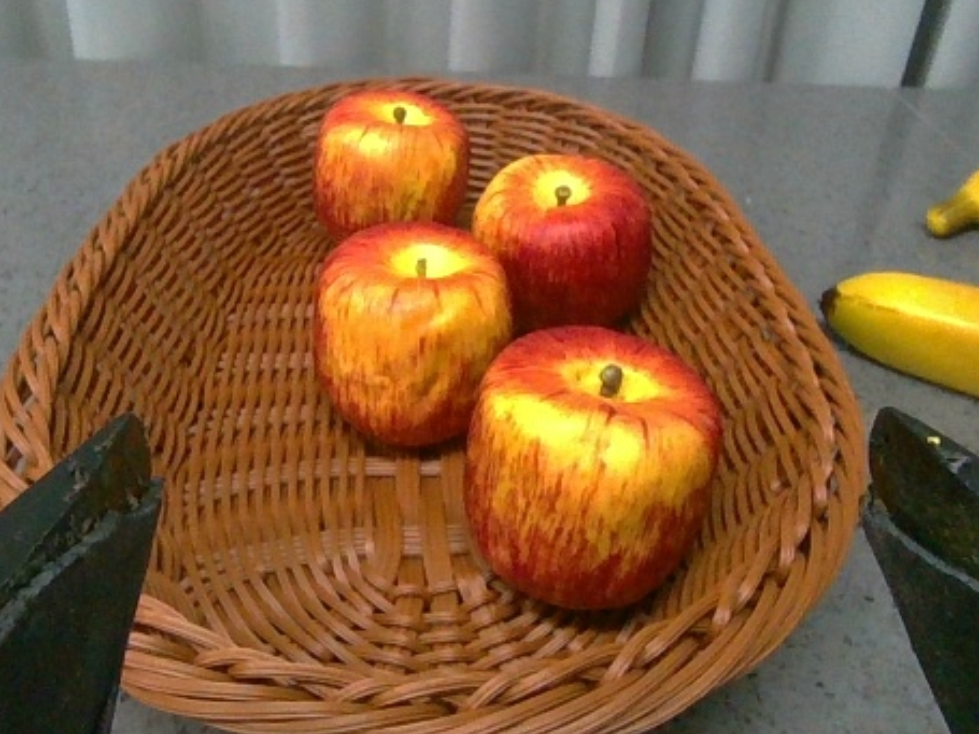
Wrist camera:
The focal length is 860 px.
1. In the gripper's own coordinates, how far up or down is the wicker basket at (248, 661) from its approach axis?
down by 87 millimetres
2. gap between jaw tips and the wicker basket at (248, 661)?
approximately 100 millimetres
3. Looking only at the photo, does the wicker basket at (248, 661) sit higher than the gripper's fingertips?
no
